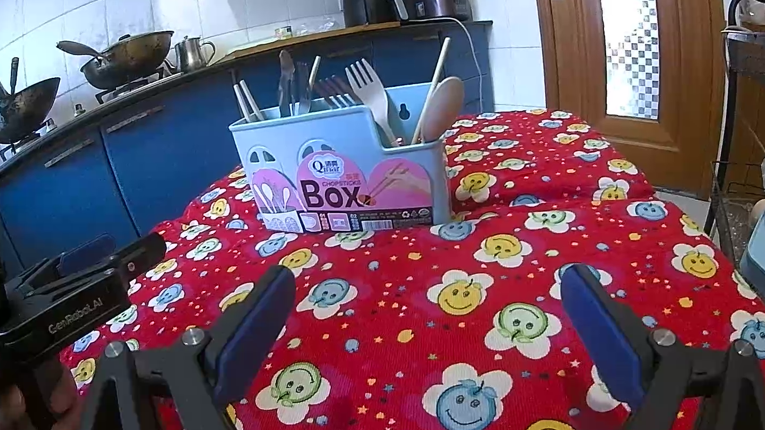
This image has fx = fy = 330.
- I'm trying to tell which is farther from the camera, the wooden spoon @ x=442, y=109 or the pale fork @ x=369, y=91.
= pale fork
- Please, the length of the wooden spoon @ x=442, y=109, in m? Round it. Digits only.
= 0.05
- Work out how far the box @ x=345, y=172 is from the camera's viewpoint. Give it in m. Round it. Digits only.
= 0.26
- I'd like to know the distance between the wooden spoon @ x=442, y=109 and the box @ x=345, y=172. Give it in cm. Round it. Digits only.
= 9
